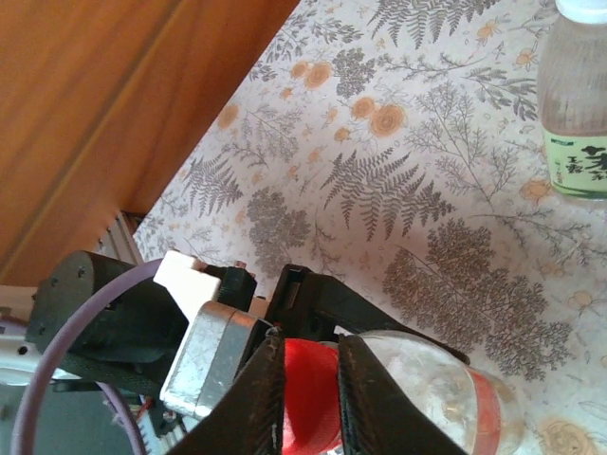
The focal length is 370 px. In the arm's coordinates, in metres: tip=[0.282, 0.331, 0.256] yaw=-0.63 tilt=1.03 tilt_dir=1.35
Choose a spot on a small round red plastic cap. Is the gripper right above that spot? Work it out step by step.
Small round red plastic cap: pixel (313, 426)
Spot straight below the gripper: (320, 355)
Gap right in the picture: about -0.004 m
Gap up in the picture: about -0.017 m
Picture right, in the arm's axes = (cos(yaw), sin(yaw)) = (cos(-0.63), sin(-0.63)) = (0.808, -0.589)
Picture up, in the arm's axes = (-sin(yaw), cos(yaw)) = (0.589, 0.808)
Move = gap right * picture right + gap up * picture up = -0.004 * (0.808, -0.589) + (-0.017) * (0.589, 0.808) = (-0.013, -0.011) m
Goal = tip + move = (0.282, 0.331) + (-0.013, -0.011) = (0.269, 0.320) m
Distance to move = sqrt((-0.013)^2 + (-0.011)^2) = 0.017 m
Lined up (within 0.02 m)? 0.017 < 0.02, so yes
